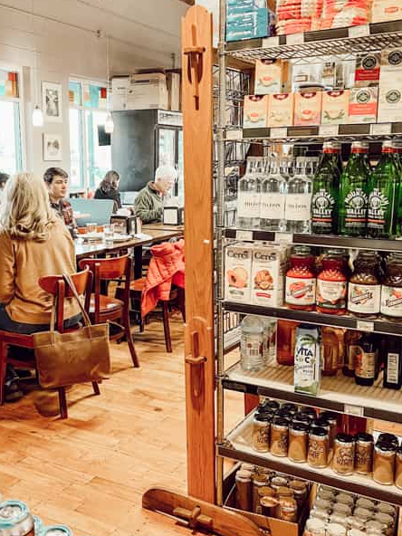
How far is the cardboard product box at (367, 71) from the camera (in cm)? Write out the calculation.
Edges: (367, 53), (367, 86)
True span ≈ 11.9 cm
Apparent span = 86 - 53 = 33 px
Focal length ≈ 630 px
Depth = focal length · true span / apparent span = 630 · 11.9 / 33 = 227.2 cm
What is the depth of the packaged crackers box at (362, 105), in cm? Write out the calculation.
Edges: (362, 87), (362, 123)
True span ≈ 12.8 cm
Apparent span = 123 - 87 = 36 px
Depth = focal length · true span / apparent span = 630 · 12.8 / 36 = 224.0 cm
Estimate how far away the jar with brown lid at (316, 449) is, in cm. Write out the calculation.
Edges: (319, 426), (317, 468)
True span ≈ 16.4 cm
Apparent span = √((319 - 317)² + (468 - 426)²) = 42 px
Depth = focal length · true span / apparent span = 630 · 16.4 / 42 = 246.0 cm
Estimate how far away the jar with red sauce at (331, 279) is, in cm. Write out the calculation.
Edges: (332, 252), (332, 313)
True span ≈ 22.9 cm
Apparent span = 313 - 252 = 61 px
Depth = focal length · true span / apparent span = 630 · 22.9 / 61 = 236.5 cm
